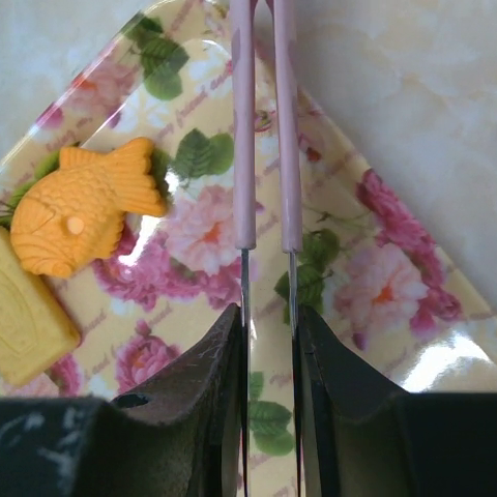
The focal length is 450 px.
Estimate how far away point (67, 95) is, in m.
0.15
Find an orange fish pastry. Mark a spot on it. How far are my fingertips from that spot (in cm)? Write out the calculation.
Where the fingertips would meet: pixel (275, 313), depth ≈ 14.9 cm
Orange fish pastry: pixel (65, 232), depth ≈ 15.7 cm
Ahead = object depth - fingertip depth = 15.7 - 14.9 = 0.8 cm
Right of the fingertips ≈ -7.4 cm
Down from the fingertips ≈ -2.7 cm
Distance = √(ahead² + right² + down²) = √(0.8² + (-7.4)² + (-2.7)²) = 7.9 cm
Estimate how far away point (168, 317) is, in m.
0.17
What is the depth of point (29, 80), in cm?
17.4
